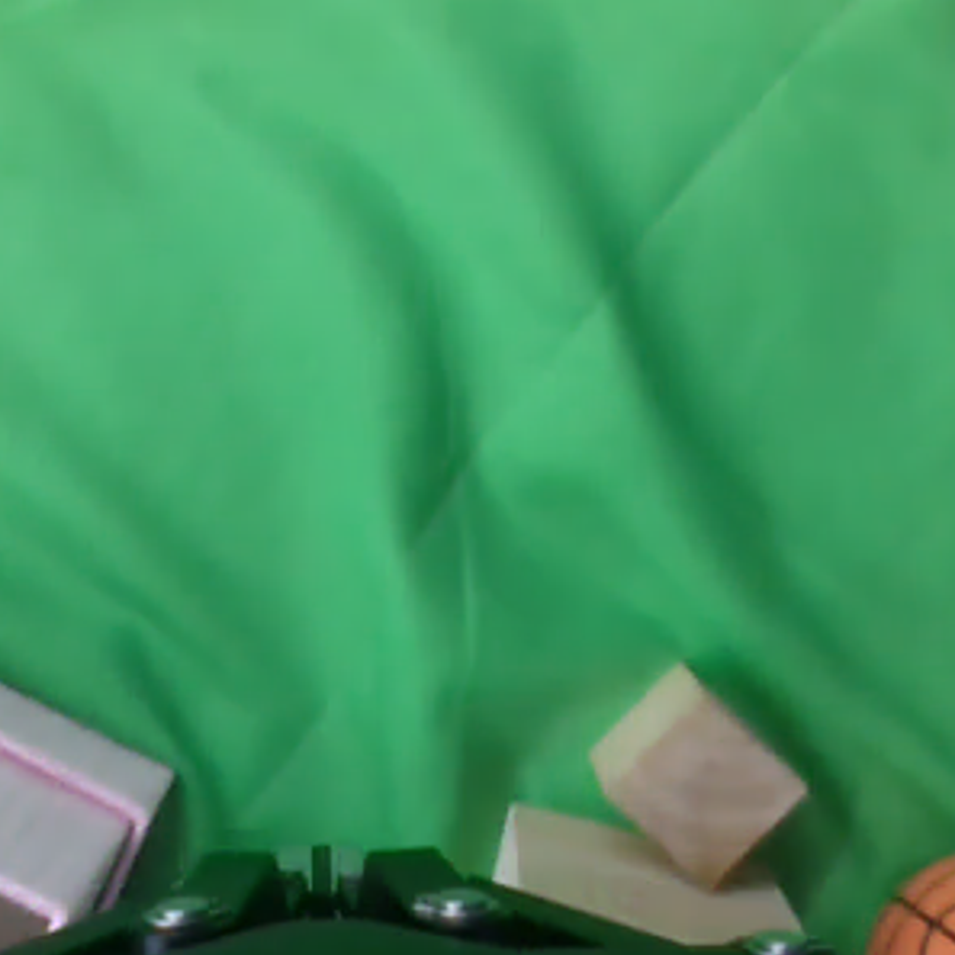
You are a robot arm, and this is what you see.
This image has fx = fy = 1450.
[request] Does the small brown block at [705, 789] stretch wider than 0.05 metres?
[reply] No
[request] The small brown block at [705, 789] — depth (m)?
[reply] 0.308
